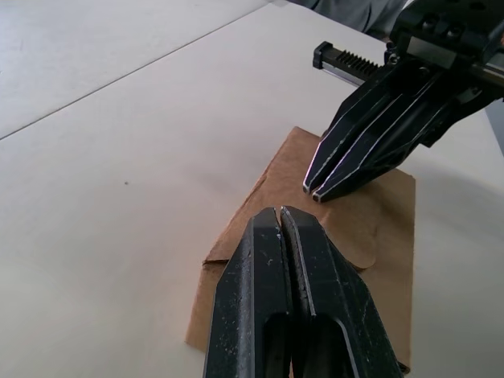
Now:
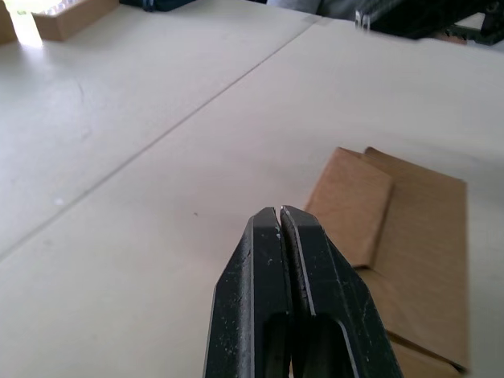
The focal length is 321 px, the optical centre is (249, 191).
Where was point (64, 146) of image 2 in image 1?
out of view
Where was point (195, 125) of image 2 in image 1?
[135, 86]
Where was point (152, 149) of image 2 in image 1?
[80, 105]
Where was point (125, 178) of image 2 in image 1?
[43, 133]
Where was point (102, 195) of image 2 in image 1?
[9, 150]
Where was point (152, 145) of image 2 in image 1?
[80, 101]
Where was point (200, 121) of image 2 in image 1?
[141, 82]
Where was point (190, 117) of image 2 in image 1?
[129, 75]
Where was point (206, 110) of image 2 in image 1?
[148, 71]
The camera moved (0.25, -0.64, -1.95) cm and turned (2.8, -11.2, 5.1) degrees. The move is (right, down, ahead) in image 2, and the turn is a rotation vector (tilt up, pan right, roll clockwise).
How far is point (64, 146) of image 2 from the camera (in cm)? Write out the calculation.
In image 1: out of view, so can't triangulate
Estimated depth ~ 27.7 cm
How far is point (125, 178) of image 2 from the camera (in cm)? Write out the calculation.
In image 1: (43, 133)
Lens distortion: small
Without the rotation = (43, 133) rotated by (-2.8, 11.2, -5.1) degrees = (120, 168)
Parallax in y = 168 - 178 = -10 px
Pixels from centre = 168 - 191 = -23 px
Depth = (focal length * move down - pixels from centre * move ahead) / parallax = (321 * (-0.64) - (-23) * (-1.95)) / (-10) = (-205.44 - 44.85) / (-10) = -250.29 / (-10) = 25.0 cm
